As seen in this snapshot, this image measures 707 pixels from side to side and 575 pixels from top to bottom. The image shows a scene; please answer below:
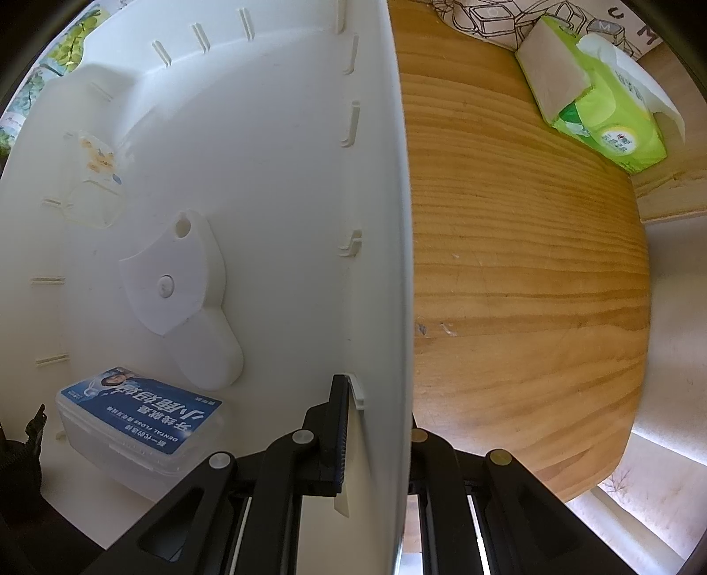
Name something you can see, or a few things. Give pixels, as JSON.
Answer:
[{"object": "white bin", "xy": [389, 220]}, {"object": "green tissue pack", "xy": [606, 105]}, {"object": "blue-labelled dental floss box", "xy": [136, 416]}]

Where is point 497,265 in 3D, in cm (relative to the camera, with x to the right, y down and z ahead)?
(13.2, -4.1, 23.3)

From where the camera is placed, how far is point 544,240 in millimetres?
235

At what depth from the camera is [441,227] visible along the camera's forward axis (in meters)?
0.23

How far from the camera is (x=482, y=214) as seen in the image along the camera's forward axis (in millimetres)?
230

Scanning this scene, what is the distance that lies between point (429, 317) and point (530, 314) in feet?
0.36

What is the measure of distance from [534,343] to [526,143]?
228mm

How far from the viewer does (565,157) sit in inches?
9.27

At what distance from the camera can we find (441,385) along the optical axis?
0.771 feet

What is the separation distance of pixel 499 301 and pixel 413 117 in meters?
0.20

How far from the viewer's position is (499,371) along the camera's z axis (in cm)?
23.7

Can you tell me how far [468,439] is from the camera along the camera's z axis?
23.9cm

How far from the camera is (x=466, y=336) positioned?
0.766 ft

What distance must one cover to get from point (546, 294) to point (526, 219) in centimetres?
8.1

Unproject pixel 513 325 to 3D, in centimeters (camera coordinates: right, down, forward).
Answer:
(15.1, 1.6, 23.6)
